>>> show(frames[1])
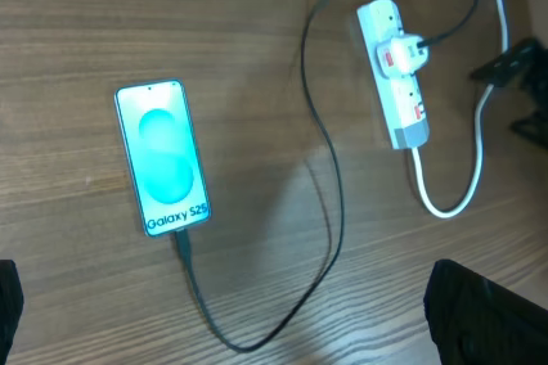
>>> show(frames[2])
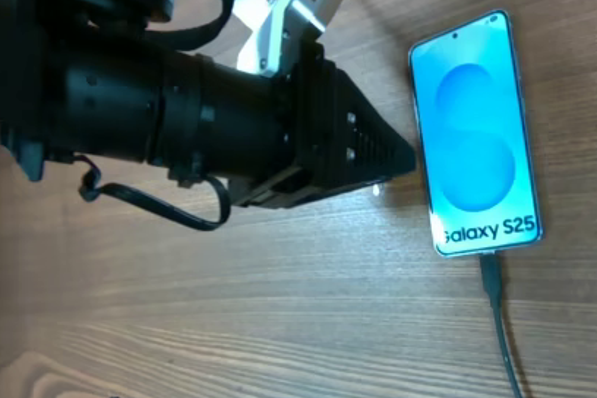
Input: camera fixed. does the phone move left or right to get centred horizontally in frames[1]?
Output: right
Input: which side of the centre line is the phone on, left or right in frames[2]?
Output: right
